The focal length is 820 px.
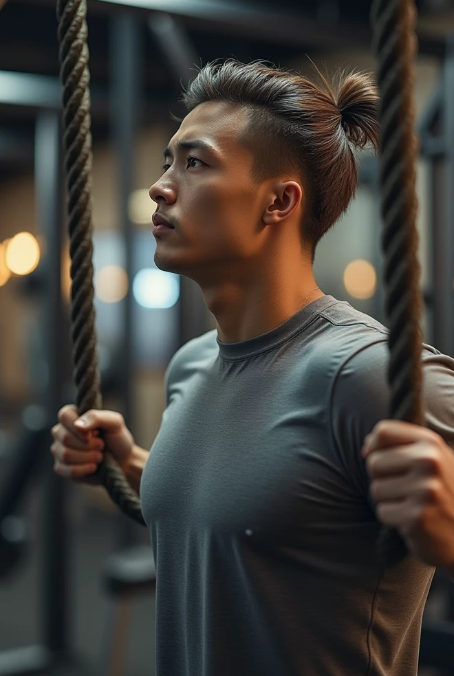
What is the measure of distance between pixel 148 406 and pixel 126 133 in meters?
3.03

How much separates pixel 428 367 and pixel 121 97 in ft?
7.22

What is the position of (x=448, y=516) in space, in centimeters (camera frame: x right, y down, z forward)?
(17, 13, 61)

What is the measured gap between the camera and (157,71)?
4.77m

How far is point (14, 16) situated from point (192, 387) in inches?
134

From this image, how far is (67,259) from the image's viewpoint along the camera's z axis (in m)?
4.07

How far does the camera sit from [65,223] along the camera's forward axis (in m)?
3.99

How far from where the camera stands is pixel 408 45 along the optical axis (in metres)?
0.60

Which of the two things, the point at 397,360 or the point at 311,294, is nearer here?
the point at 397,360

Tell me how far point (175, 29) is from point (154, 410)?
10.4ft

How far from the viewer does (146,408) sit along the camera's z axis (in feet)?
18.2

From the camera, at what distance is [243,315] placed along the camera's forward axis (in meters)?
0.96

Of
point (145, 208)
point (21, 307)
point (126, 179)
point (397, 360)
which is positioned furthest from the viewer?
point (21, 307)

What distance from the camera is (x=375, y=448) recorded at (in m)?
0.61

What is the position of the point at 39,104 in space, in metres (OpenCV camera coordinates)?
(-0.67, -0.84, 2.94)

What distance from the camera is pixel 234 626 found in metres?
0.84

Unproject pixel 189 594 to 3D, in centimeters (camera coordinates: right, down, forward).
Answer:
(-4, 28, 90)

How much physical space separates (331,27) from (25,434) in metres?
1.79

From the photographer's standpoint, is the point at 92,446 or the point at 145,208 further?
the point at 145,208

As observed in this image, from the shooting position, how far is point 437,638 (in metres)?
1.49

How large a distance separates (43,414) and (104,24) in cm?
223

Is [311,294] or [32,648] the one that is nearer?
[311,294]

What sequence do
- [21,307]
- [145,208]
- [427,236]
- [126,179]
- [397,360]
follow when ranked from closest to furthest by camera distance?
1. [397,360]
2. [126,179]
3. [427,236]
4. [145,208]
5. [21,307]
